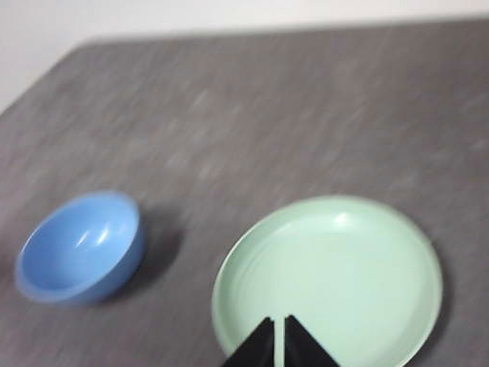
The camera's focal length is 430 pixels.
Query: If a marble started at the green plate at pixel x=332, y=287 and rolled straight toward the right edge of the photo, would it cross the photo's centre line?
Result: No.
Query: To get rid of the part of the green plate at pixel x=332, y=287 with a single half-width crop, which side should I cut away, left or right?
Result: Right.
